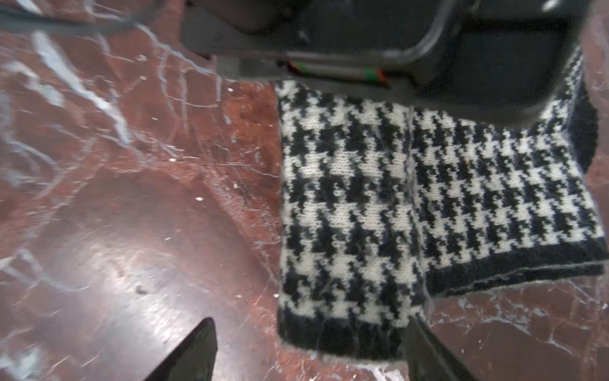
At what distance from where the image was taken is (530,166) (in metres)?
0.199

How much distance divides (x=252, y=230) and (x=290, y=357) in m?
0.089

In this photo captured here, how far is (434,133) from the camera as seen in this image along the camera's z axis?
0.611 ft

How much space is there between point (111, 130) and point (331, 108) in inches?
5.69

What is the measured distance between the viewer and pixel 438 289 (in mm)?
178

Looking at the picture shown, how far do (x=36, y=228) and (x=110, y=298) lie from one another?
0.196 feet

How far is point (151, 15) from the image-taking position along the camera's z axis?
170 millimetres

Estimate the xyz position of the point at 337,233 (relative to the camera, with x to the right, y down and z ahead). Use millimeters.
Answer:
(18, 23, 136)

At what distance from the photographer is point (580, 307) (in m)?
0.232

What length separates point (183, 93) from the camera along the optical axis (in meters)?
0.171

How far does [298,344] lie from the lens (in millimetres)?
133

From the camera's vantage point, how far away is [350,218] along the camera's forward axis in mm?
137

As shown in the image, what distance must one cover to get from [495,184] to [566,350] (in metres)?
0.177

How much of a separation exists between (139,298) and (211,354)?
106 mm

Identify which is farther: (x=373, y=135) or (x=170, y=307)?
(x=170, y=307)

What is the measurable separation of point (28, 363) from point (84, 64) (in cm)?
17.6

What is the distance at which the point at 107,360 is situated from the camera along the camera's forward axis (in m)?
0.156

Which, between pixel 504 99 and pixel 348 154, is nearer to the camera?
pixel 504 99

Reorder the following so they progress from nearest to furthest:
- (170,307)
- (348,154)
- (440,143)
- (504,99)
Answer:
(504,99) < (348,154) < (170,307) < (440,143)

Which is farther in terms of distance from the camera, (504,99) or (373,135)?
(373,135)

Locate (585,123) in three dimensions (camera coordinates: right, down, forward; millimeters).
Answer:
(251, -56, 212)

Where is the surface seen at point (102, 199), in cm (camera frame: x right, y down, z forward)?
(-13.1, 0.5, 15.9)

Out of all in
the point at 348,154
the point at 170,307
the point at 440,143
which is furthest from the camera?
the point at 440,143
